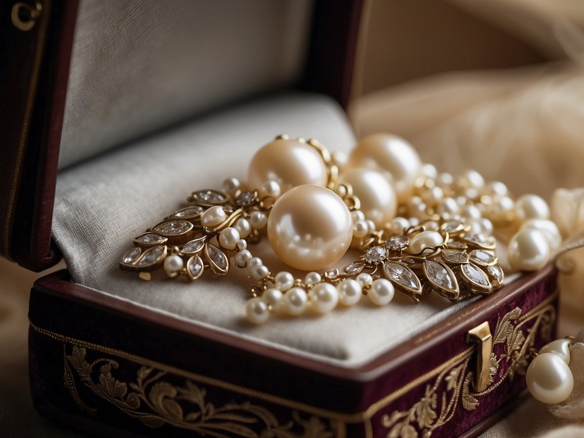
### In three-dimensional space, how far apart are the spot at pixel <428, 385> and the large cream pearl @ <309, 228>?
47 millimeters

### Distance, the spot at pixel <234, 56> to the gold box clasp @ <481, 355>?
127 millimeters

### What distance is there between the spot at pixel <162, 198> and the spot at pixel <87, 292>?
43 millimeters

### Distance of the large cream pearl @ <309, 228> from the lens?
254 millimeters

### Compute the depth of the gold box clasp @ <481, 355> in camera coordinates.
252 millimeters

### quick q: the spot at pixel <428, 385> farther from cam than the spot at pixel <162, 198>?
no

